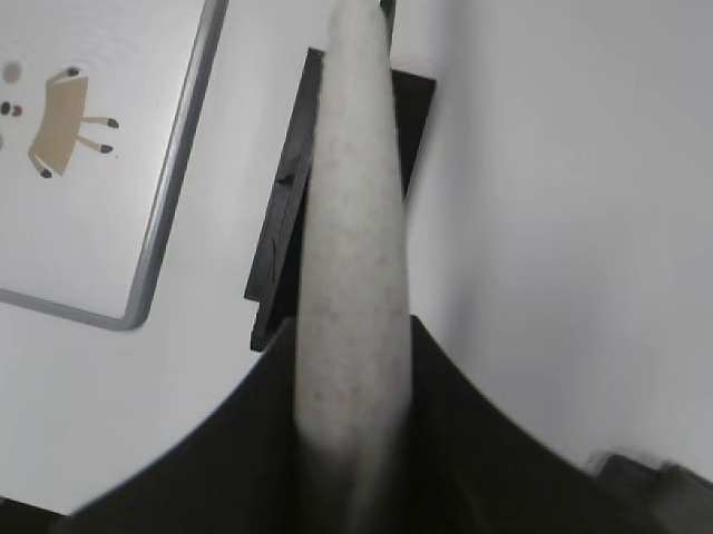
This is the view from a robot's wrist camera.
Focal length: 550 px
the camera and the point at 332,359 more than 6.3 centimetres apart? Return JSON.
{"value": true}

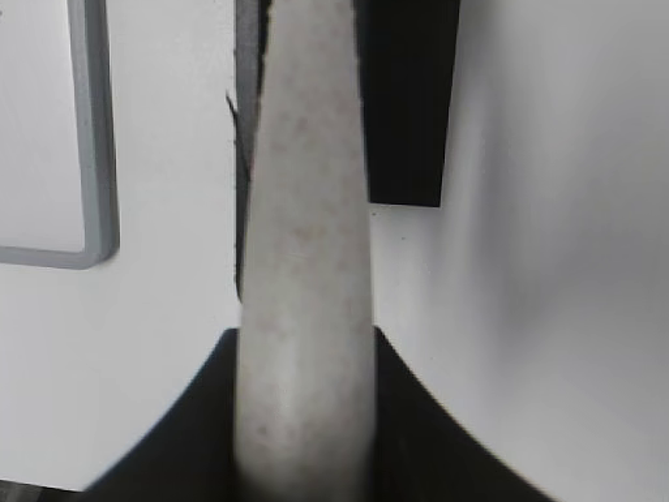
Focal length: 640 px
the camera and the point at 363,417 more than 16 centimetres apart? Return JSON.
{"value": false}

